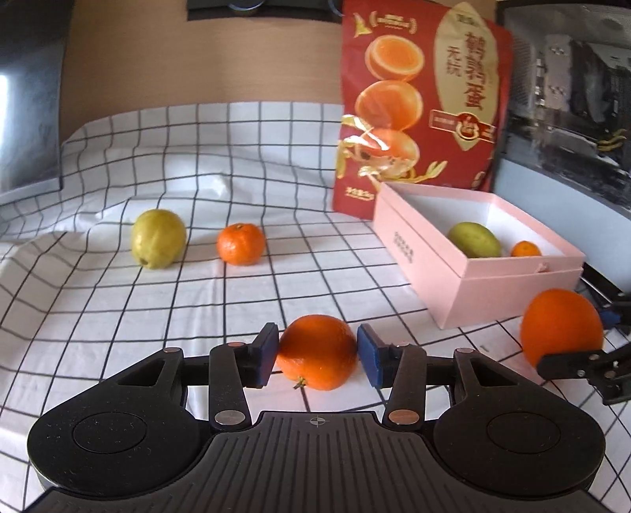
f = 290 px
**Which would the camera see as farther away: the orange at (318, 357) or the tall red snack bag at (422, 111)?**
tall red snack bag

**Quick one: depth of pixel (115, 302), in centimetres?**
22.5

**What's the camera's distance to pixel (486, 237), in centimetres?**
26.9

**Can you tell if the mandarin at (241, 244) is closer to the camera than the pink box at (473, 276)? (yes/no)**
No.

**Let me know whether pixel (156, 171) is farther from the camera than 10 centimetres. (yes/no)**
Yes.

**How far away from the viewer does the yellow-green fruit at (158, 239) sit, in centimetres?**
25.3

